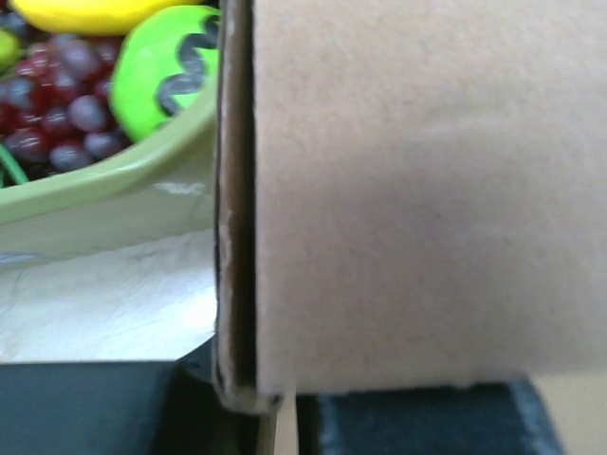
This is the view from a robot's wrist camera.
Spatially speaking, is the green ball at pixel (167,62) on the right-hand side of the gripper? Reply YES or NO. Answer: NO
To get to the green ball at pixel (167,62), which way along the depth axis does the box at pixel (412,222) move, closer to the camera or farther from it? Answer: farther
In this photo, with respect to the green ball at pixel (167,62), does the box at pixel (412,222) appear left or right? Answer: right
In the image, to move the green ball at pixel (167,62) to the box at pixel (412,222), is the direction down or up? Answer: down
